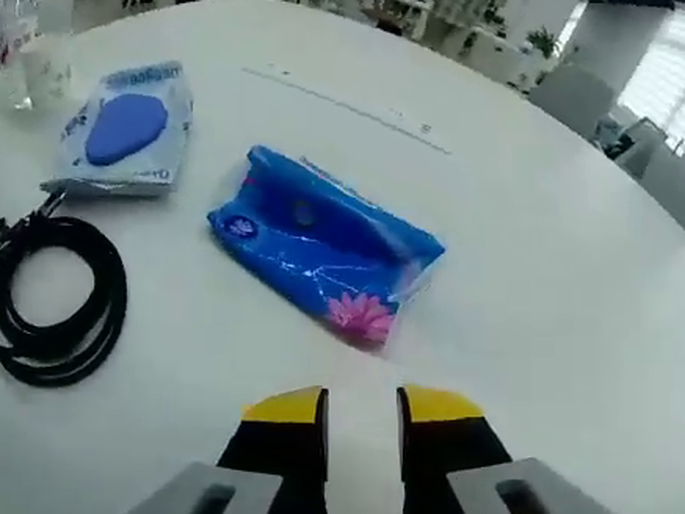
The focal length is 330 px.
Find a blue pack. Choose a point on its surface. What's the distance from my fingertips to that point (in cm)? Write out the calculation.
Where the fingertips would meet: pixel (389, 383), depth: about 12.8 cm
Blue pack: pixel (325, 246), depth: about 20.0 cm
Forward = object depth - fingertip depth = 20.0 - 12.8 = 7.2 cm
Right of the fingertips: about -3.3 cm
Down from the fingertips: about -5.6 cm
Total distance = sqrt(forward^2 + right^2 + down^2) = sqrt(7.2^2 + (-3.3)^2 + (-5.6)^2) = 9.7 cm
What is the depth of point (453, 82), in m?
0.614
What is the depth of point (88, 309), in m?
0.126
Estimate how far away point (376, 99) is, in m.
0.409
